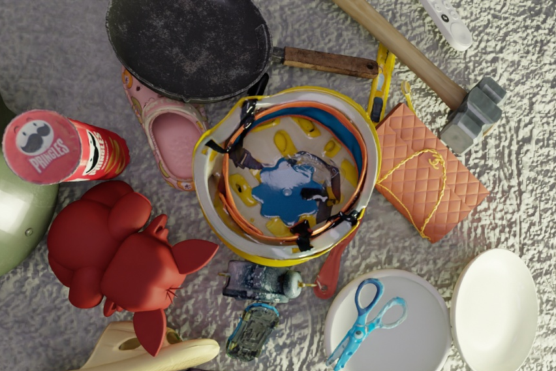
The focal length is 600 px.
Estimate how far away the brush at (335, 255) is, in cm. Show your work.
Opposite edges: (360, 219), (330, 297)
Physical span across the line of sight ~ 11.7 cm
Apparent span = sqrt((360 - 330)**2 + (297 - 219)**2) = 84 px
Distance = focal length * physical span / apparent span = 600 * 11.7 / 84 = 83.6 cm
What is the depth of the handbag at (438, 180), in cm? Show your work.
Opposite edges: (377, 125), (465, 217)
Physical span across the line of sight ~ 17.5 cm
Apparent span = sqrt((465 - 377)**2 + (217 - 125)**2) = 127 px
Distance = focal length * physical span / apparent span = 600 * 17.5 / 127 = 82.7 cm
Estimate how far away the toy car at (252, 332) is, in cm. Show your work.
Opposite edges: (268, 304), (237, 359)
Physical span across the line of sight ~ 8.6 cm
Apparent span = sqrt((268 - 237)**2 + (359 - 304)**2) = 63 px
Distance = focal length * physical span / apparent span = 600 * 8.6 / 63 = 81.9 cm
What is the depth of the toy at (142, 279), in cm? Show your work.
Opposite edges: (55, 218), (175, 295)
Physical span across the line of sight ~ 17.6 cm
Apparent span = sqrt((175 - 55)**2 + (295 - 218)**2) = 143 px
Distance = focal length * physical span / apparent span = 600 * 17.6 / 143 = 73.8 cm
